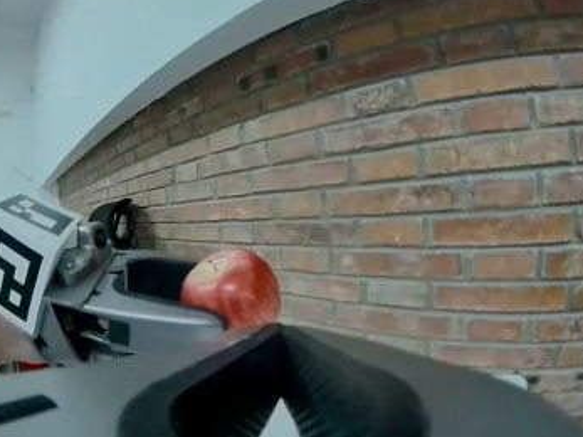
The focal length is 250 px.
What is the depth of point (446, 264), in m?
0.379
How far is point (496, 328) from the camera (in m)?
0.339
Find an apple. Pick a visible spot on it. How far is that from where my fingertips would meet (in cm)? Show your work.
Where the fingertips would meet: pixel (278, 324), depth: about 10.7 cm
Apple: pixel (234, 283), depth: about 18.0 cm
Ahead = object depth - fingertip depth = 18.0 - 10.7 = 7.3 cm
Right of the fingertips: about -3.7 cm
Down from the fingertips: about 0.5 cm
Distance = sqrt(ahead^2 + right^2 + down^2) = sqrt(7.3^2 + (-3.7)^2 + 0.5^2) = 8.2 cm
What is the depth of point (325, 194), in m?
0.480
